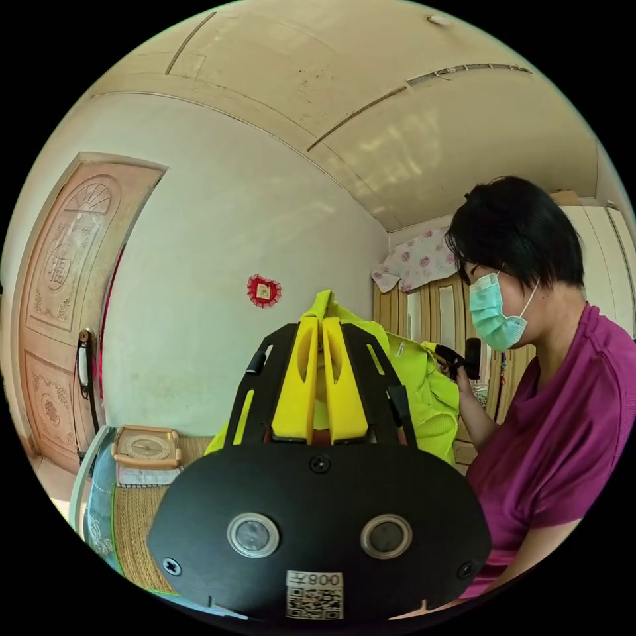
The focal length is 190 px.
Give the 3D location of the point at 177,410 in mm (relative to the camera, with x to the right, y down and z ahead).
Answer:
(-863, 523, 859)

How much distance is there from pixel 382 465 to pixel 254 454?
40 millimetres

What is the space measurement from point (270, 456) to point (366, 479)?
0.030 m

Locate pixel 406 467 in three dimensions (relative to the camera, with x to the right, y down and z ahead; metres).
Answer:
(0.027, 0.045, 0.044)

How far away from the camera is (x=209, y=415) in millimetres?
992

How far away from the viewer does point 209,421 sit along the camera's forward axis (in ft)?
3.231

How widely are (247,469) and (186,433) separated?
1.350m

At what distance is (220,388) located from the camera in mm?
1043

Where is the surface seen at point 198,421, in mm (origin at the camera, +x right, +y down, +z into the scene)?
(-776, 621, 939)

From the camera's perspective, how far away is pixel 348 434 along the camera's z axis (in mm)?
61

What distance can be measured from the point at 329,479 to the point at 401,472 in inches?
0.88

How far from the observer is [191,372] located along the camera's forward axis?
0.924 m

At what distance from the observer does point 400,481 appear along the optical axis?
41 millimetres

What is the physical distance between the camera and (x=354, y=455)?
0.161 ft

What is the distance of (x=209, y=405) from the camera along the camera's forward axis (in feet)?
3.265

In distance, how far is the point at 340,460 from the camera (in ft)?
0.157
